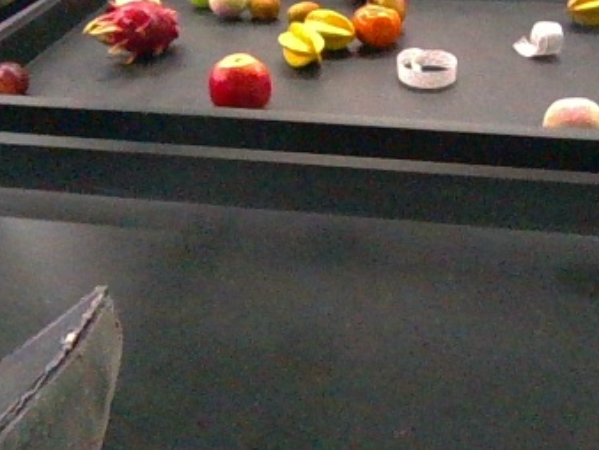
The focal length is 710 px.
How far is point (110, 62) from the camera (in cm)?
124.9
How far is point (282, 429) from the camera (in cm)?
59.3
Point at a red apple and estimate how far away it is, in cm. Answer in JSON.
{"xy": [238, 77], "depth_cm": 105.4}
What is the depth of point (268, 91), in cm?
107.7
